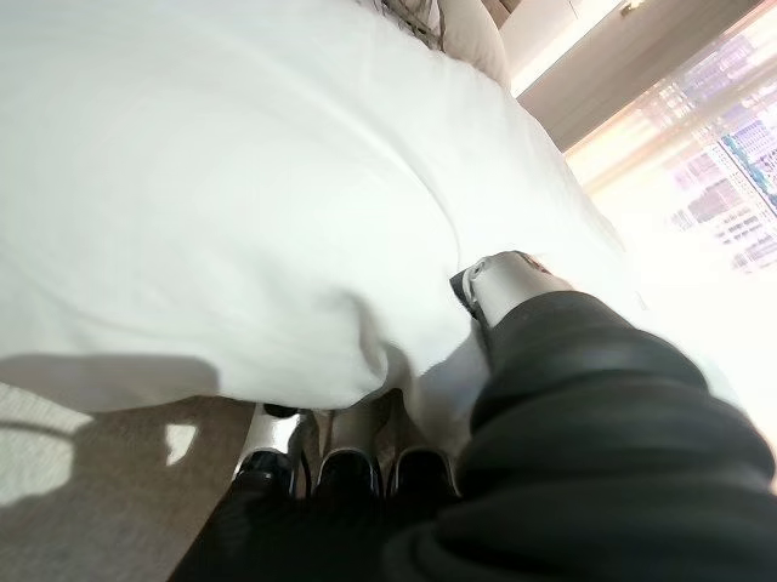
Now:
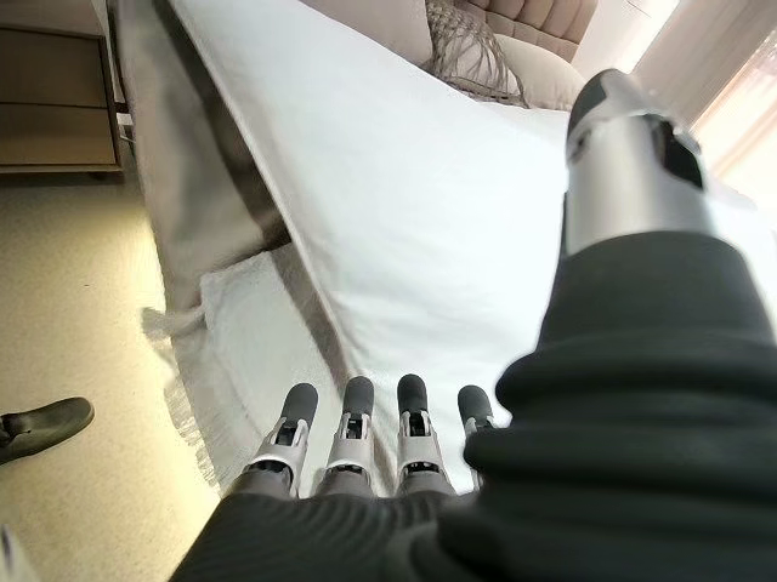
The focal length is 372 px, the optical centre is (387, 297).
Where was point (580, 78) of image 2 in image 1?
[503, 53]
